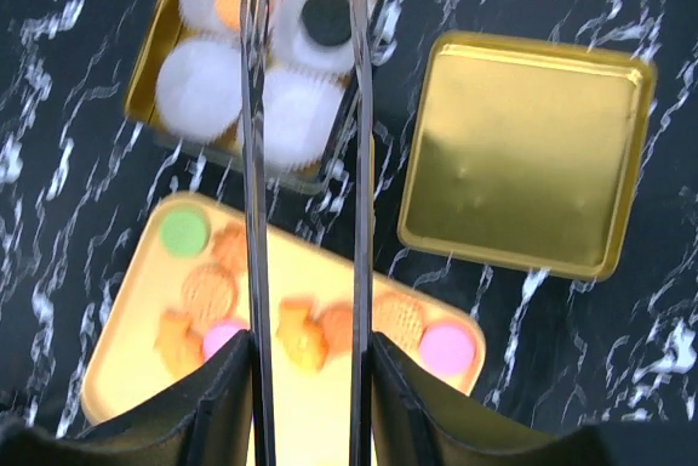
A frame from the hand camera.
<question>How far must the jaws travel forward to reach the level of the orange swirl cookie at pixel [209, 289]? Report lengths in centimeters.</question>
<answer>That'd be 17.5 centimeters.</answer>
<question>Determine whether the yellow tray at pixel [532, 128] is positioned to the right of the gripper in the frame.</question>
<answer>yes</answer>
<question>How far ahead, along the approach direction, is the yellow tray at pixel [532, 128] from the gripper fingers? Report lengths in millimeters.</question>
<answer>263 millimeters along the approach axis.</answer>
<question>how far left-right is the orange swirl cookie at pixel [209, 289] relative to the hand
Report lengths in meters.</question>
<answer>About 0.088 meters to the left.</answer>
